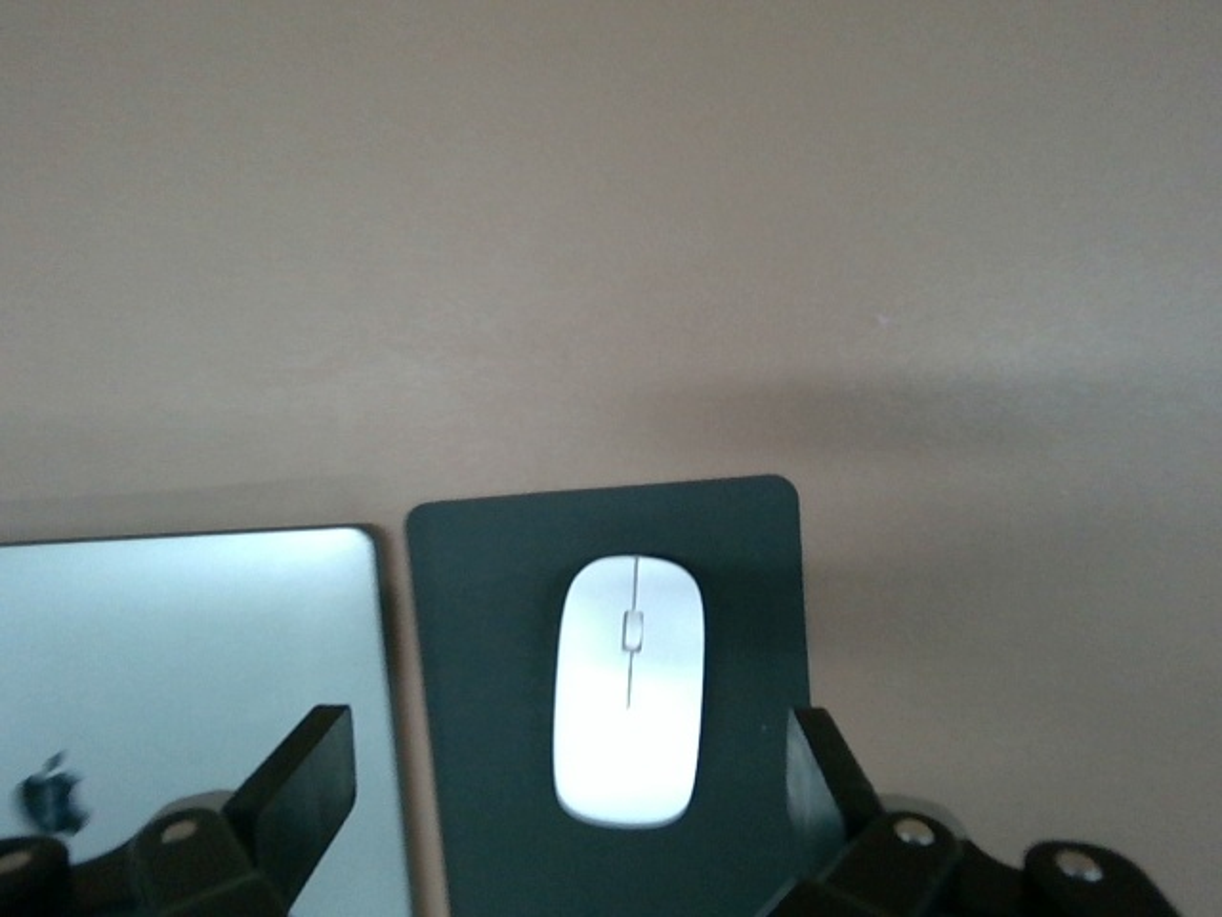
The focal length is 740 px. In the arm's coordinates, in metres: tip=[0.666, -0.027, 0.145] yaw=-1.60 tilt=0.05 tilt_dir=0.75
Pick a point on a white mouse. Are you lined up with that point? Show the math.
White mouse: pixel (631, 667)
Going straight down, the gripper lands at: (603, 606)
Error right in the image ~ 0.011 m
Error up in the image ~ -0.024 m
Image right, in the arm's axes = (cos(yaw), sin(yaw)) = (cos(-1.60), sin(-1.60)) = (-0.029, -1.000)
Image up, in the arm's axes = (-sin(yaw), cos(yaw)) = (1.000, -0.029)
Move = error right * image right + error up * image up = 0.011 * (-0.029, -1.000) + (-0.024) * (1.000, -0.029) = (-0.024, -0.010) m
Goal = tip + move = (0.666, -0.027) + (-0.024, -0.010) = (0.642, -0.037) m
Distance to move = sqrt((-0.024)**2 + (-0.010)**2) = 0.026 m
Lined up (within 0.02 m)? 0.026 >= 0.02, so no
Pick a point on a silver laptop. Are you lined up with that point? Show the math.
Silver laptop: pixel (189, 667)
Going straight down, the gripper lands at: (603, 606)
Error right in the image ~ -0.174 m
Error up in the image ~ -0.027 m
Image right, in the arm's axes = (cos(yaw), sin(yaw)) = (cos(-1.60), sin(-1.60)) = (-0.029, -1.000)
Image up, in the arm's axes = (-sin(yaw), cos(yaw)) = (1.000, -0.029)
Move = error right * image right + error up * image up = -0.174 * (-0.029, -1.000) + (-0.027) * (1.000, -0.029) = (-0.022, 0.175) m
Goal = tip + move = (0.666, -0.027) + (-0.022, 0.175) = (0.644, 0.148) m
Distance to move = sqrt((-0.022)**2 + 0.175**2) = 0.176 m
Lined up (within 0.02 m)? 0.176 >= 0.02, so no
